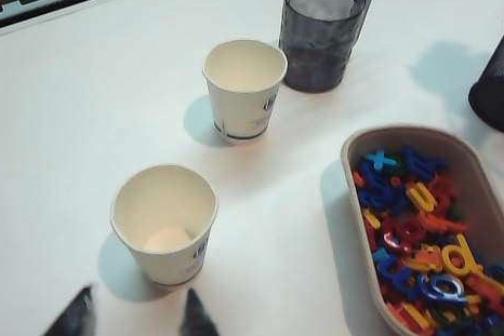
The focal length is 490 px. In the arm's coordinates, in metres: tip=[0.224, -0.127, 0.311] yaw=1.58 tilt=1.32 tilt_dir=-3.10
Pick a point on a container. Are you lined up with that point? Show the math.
Container: at (490, 231)
Going straight down, the gripper lands: below the image
Offset right in the image ≈ 0.216 m
Offset up in the image ≈ 0.169 m
Image right, in the arm's axes = (cos(yaw), sin(yaw)) = (cos(1.58), sin(1.58)) = (-0.009, 1.000)
Image up, in the arm's axes = (-sin(yaw), cos(yaw)) = (-1.000, -0.009)
Move = offset right × image right + offset up × image up = 0.216 × (-0.009, 1.000) + 0.169 × (-1.000, -0.009) = (-0.171, 0.214) m
New position = tip + move = (0.224, -0.127) + (-0.171, 0.214) = (0.053, 0.087) m
Length of the move = √((-0.171)² + 0.214²) = 0.274 m
Lined up (within 0.02 m)? 0.274 ≥ 0.02, so no
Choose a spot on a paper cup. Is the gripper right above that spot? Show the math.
Paper cup: at (166, 206)
Going straight down, the gripper lands: below the image
Offset right in the image ≈ -0.030 m
Offset up in the image ≈ 0.190 m
Image right, in the arm's axes = (cos(yaw), sin(yaw)) = (cos(1.58), sin(1.58)) = (-0.009, 1.000)
Image up, in the arm's axes = (-sin(yaw), cos(yaw)) = (-1.000, -0.009)
Move = offset right × image right + offset up × image up = -0.030 × (-0.009, 1.000) + 0.190 × (-1.000, -0.009) = (-0.190, -0.032) m
New position = tip + move = (0.224, -0.127) + (-0.190, -0.032) = (0.034, -0.159) m
Length of the move = √((-0.190)² + (-0.032)²) = 0.193 m
Lined up (within 0.02 m)? 0.193 ≥ 0.02, so no
